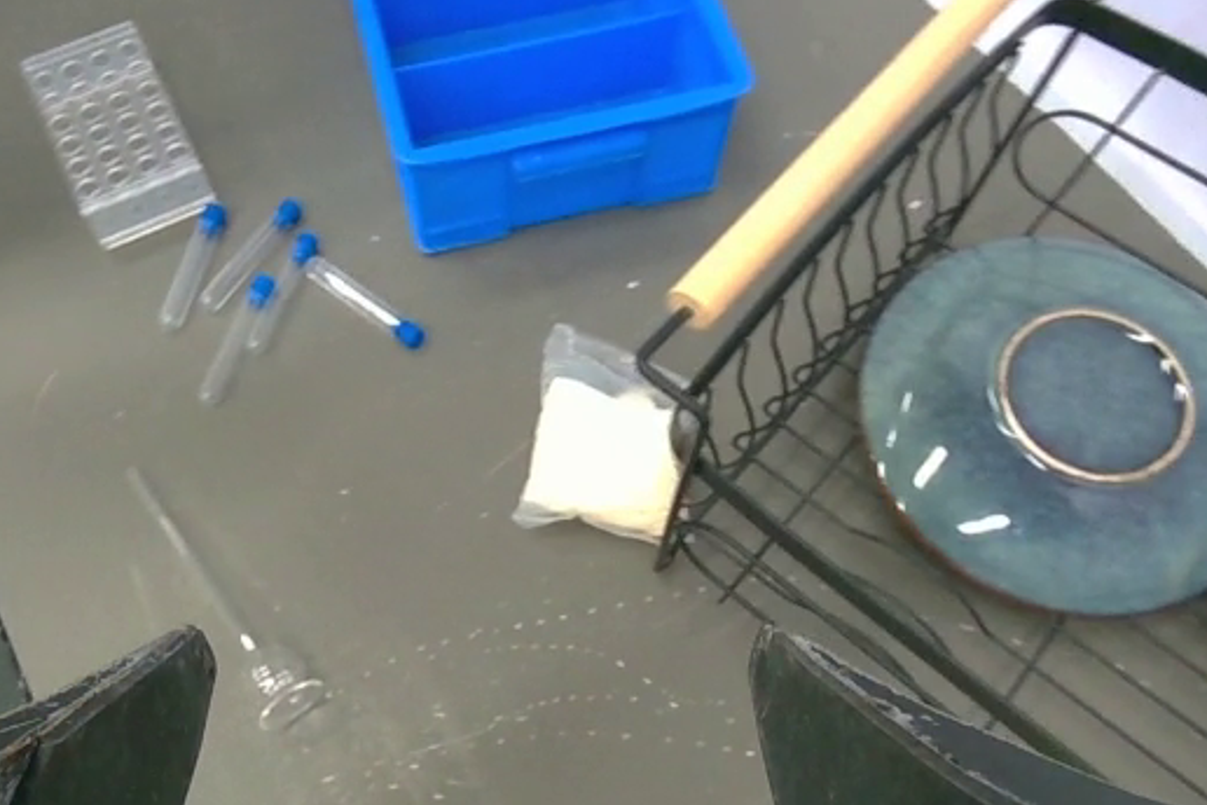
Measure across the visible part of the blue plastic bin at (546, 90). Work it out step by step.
Actual span: about 20.0 cm
Opposite edges: (382, 110), (733, 31)
Span in the image = sqrt((733 - 382)^2 + (110 - 31)^2) = 360 px
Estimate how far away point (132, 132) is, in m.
0.556
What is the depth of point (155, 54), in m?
0.620
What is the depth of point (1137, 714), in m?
0.443
